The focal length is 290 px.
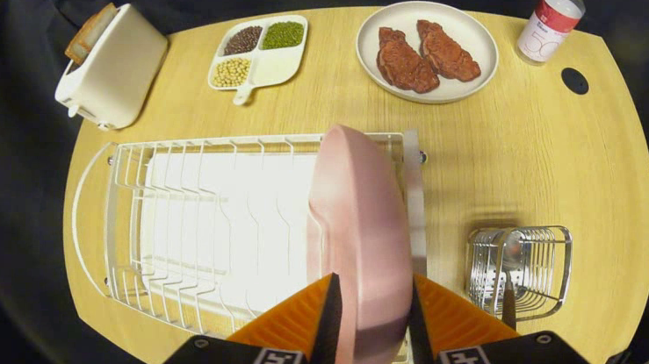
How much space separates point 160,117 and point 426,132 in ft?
1.286

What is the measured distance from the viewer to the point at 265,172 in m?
0.327

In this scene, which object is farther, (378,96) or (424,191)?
(378,96)

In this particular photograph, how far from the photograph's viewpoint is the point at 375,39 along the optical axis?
0.343 m

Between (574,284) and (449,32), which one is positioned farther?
(449,32)

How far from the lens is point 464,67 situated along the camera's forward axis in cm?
30.5

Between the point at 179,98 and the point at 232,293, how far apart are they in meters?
0.327

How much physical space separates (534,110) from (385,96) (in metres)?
0.200

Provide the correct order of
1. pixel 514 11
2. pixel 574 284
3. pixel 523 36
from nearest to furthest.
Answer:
pixel 574 284, pixel 523 36, pixel 514 11

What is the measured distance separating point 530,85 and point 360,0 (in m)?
0.348

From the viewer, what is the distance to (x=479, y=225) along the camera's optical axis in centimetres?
27.6

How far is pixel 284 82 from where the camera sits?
14.24 inches

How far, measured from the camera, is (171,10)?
493mm

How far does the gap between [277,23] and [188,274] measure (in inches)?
16.86

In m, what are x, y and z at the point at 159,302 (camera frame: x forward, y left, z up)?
(0.328, 0.244, -0.199)

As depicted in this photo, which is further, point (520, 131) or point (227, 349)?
point (520, 131)

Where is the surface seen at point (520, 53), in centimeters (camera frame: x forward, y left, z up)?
(30.0, -27.4, 21.1)

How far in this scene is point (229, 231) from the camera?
32.2cm

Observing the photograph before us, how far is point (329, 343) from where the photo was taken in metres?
0.096

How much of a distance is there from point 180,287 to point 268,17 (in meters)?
0.477

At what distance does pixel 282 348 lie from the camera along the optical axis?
0.275 feet

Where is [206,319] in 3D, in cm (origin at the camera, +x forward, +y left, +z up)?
(30.9, 15.9, -20.4)

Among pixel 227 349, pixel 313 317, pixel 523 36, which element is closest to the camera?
pixel 227 349
